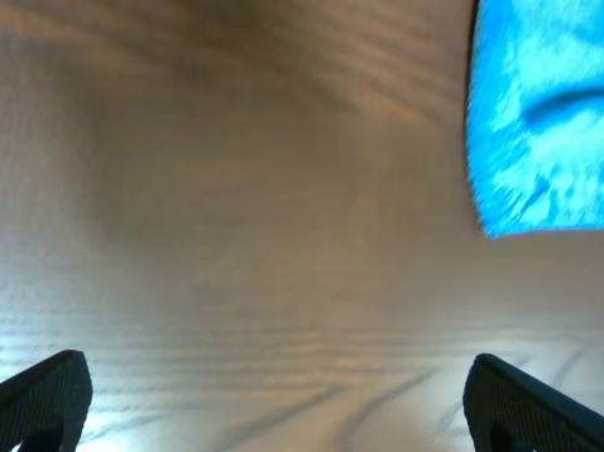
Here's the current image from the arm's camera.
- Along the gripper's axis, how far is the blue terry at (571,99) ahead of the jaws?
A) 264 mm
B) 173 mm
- A) 264 mm
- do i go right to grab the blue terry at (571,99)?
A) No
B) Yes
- B) Yes
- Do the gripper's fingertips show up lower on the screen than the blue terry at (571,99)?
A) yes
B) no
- A) yes
